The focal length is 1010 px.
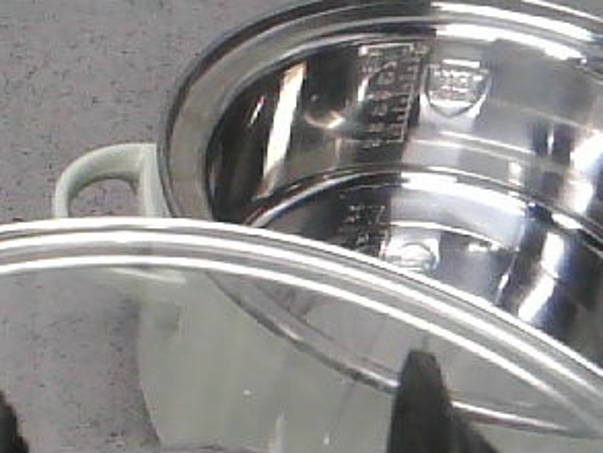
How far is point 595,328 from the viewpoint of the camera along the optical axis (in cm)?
43.5

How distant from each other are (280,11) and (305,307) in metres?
0.219

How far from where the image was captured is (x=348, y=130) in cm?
45.6

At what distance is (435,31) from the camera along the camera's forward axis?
0.445 metres

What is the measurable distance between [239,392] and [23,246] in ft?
0.438

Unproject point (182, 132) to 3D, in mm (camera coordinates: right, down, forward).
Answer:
(-42, -33, 352)

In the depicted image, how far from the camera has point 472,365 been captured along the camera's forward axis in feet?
0.627

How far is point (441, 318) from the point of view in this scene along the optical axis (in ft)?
0.621

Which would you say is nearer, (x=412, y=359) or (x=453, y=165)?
(x=412, y=359)

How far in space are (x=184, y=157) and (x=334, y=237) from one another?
0.477 ft

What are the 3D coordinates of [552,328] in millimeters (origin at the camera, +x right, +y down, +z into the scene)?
(108, 44, 447)

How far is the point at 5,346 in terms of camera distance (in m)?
0.434

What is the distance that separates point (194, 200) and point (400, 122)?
6.52 inches

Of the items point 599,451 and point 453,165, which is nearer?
point 599,451

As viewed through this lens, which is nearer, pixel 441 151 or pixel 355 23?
pixel 355 23

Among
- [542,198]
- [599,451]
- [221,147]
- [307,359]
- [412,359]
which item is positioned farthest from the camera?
[542,198]

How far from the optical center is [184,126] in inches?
13.92

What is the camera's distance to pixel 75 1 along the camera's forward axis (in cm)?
67.3

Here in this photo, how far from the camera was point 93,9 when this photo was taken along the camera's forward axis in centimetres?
66.7

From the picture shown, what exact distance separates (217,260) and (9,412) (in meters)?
0.087

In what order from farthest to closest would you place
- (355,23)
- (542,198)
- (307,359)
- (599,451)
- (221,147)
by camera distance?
1. (542,198)
2. (355,23)
3. (221,147)
4. (307,359)
5. (599,451)

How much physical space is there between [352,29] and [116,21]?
0.273 metres

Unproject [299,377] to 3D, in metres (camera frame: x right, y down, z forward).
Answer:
(-0.001, 0.041, 0.274)
